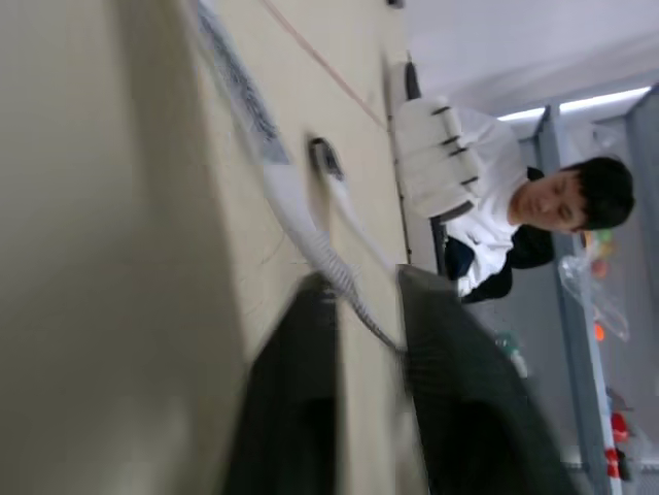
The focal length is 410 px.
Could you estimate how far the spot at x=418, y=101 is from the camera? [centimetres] 34.7
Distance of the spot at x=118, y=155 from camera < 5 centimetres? No.
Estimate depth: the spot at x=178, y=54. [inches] 3.2
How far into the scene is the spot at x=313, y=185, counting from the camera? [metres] 0.148
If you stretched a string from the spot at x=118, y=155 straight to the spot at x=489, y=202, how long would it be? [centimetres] 111.6
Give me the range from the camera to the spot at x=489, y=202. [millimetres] 1078
